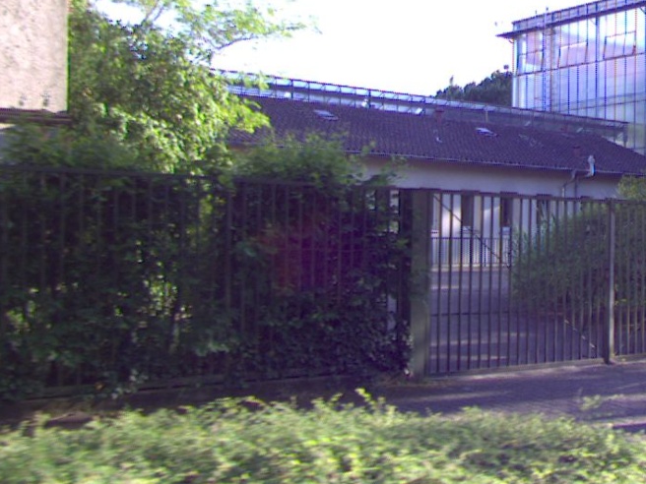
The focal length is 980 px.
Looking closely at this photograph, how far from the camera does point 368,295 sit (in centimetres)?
844

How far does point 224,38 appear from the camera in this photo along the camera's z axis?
15.6 meters

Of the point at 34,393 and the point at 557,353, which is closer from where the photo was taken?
the point at 34,393

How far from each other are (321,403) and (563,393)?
2019 millimetres

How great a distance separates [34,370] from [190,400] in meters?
1.31

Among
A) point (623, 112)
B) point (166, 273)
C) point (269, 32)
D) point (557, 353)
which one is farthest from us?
point (623, 112)

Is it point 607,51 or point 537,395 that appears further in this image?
point 607,51

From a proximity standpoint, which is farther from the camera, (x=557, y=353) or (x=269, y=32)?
(x=269, y=32)

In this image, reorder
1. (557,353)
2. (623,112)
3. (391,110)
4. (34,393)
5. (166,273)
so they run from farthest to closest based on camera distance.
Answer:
(623,112) > (391,110) > (557,353) > (166,273) > (34,393)

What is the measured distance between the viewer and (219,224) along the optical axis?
7.90 m

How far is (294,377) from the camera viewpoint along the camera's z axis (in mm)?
8133

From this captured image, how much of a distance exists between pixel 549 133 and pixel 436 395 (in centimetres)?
3145

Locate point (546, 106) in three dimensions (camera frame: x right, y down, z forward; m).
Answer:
(10.79, -6.36, 46.34)

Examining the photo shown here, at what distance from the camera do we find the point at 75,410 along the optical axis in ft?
23.6

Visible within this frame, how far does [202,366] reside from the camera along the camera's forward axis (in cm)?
775

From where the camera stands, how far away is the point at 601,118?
1615 inches

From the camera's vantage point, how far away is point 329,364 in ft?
27.1

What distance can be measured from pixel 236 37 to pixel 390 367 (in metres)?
8.58

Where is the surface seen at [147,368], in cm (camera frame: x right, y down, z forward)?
(-124, 89, 751)

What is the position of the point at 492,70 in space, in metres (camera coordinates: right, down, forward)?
(12.73, -12.40, 72.18)

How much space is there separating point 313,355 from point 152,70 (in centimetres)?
694

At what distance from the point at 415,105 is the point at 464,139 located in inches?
155

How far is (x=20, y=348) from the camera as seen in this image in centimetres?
708
